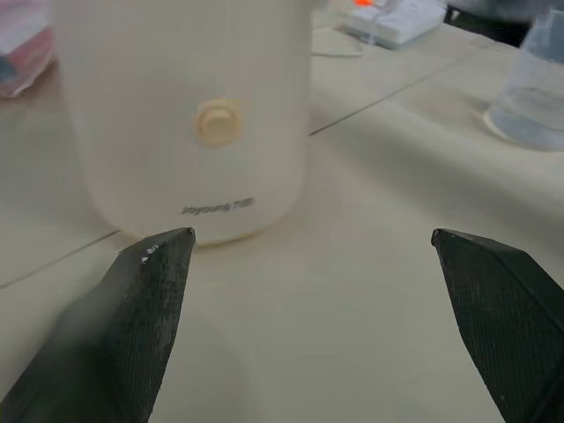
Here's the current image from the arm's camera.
The point at (374, 99) — depth in centimeters? Number only. Answer: 38.3
Please determine how far apart the point at (493, 320) and the point at (157, 258) are. [centimeters] Number only. Answer: 7.3
Depth to the point at (533, 62), please. [centimeters] Number only. Answer: 31.8
Tell me if the point at (344, 36) is beyond 90 cm from the camera. Answer: no
how about the point at (493, 320), is it farther than 5 cm from the camera Answer: yes
Camera distance of the point at (556, 107) in centimeters? Number only. Answer: 31.9
What's the depth of the point at (355, 62) in this frame in centimeters? Number only. Answer: 45.6
